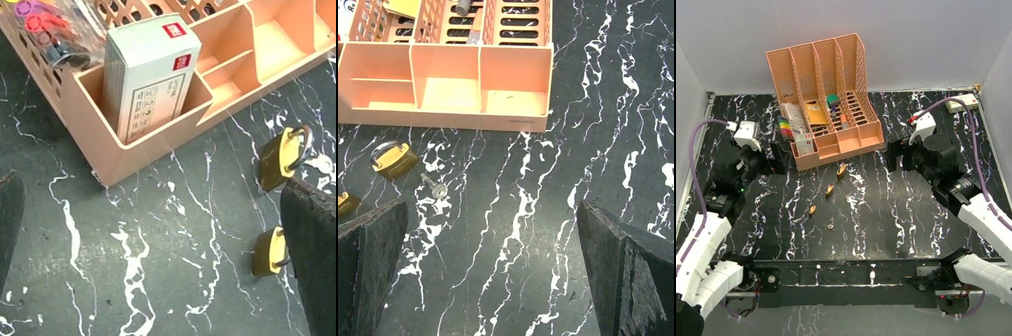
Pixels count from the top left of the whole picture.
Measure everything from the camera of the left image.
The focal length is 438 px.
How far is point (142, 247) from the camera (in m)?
0.353
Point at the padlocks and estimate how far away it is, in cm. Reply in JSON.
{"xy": [281, 158], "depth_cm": 37.2}
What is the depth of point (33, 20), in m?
0.275
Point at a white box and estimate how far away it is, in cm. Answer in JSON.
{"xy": [149, 85], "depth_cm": 29.0}
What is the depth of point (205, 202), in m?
0.381
